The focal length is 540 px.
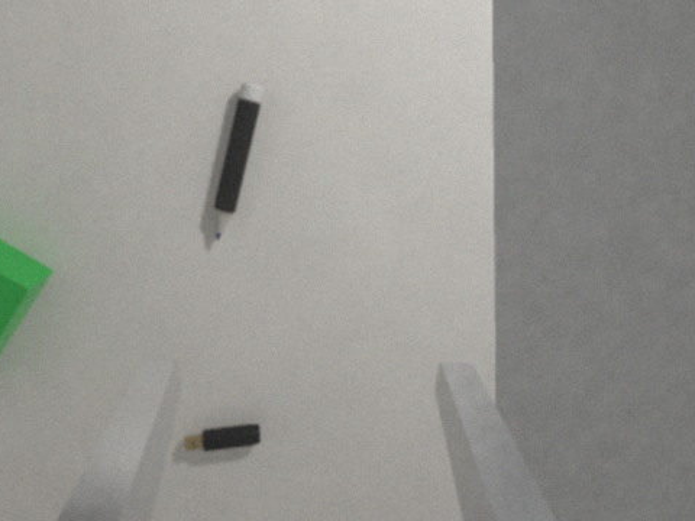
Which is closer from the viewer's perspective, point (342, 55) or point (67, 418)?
point (342, 55)

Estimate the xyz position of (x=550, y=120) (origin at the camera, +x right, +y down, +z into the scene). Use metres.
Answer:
(0.486, -0.336, 1.331)

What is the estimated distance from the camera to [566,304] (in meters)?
1.471

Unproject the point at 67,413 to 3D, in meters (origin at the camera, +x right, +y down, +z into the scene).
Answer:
(-0.186, 0.101, 0.347)

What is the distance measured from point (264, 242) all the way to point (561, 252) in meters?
1.245

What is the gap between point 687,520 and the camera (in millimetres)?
1737

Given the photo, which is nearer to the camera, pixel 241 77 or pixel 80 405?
pixel 241 77

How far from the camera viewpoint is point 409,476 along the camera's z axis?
400 mm

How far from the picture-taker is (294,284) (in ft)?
1.141

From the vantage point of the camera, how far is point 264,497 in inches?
15.22

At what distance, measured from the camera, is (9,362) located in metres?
0.332

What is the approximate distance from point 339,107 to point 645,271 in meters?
1.405

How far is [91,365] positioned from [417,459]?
23.7 centimetres

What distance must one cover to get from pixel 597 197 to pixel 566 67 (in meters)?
0.332

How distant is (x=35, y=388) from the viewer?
1.112 ft

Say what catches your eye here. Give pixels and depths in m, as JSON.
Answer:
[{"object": "plug", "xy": [225, 437], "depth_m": 0.356}, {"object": "marker", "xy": [236, 154], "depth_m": 0.308}]

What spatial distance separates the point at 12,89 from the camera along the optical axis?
292mm
